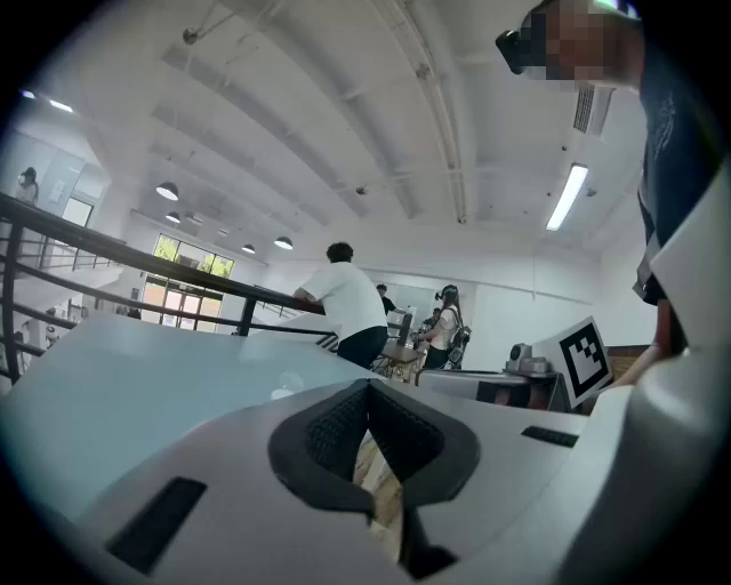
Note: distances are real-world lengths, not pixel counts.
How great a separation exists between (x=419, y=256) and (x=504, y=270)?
69.75 inches

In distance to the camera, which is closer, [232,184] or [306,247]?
[232,184]

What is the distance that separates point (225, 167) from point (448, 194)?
5425 millimetres

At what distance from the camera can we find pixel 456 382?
13.8 cm

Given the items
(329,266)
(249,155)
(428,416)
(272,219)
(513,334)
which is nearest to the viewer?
(428,416)

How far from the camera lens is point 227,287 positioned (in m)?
0.812

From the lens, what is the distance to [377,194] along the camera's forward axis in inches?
148.17

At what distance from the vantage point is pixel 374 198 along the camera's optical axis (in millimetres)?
3918

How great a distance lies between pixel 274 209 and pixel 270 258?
249.0 centimetres

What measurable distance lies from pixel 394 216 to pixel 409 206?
1.950ft

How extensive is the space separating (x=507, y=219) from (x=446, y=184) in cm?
150.6

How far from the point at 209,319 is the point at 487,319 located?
3.878 meters

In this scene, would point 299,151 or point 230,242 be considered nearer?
point 299,151

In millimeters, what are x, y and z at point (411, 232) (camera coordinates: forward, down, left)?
(3915, -1434, -1100)

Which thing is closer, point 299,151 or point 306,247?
point 299,151

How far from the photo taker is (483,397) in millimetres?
119

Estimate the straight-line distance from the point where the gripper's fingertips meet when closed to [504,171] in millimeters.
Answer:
3466

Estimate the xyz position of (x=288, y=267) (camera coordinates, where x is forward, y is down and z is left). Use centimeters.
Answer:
(592.5, -89.4, 280.4)

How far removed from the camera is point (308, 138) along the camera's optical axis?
2.607 meters

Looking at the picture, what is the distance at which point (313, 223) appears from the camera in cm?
535.7

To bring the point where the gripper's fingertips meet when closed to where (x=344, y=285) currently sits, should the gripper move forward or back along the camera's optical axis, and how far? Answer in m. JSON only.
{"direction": "forward", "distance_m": 1.122}

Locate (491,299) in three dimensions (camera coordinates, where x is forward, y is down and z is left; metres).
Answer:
(2.917, 0.145, -2.448)

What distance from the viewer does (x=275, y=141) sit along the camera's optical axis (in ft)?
8.634

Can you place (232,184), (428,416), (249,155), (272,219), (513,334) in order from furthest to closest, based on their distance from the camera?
(272,219)
(232,184)
(249,155)
(513,334)
(428,416)

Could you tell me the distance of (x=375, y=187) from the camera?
3.556m

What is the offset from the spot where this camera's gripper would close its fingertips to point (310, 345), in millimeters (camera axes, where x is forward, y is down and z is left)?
(1012, 311, 387)

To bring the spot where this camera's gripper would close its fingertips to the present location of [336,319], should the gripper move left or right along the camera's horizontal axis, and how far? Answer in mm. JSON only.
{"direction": "left", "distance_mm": 213}
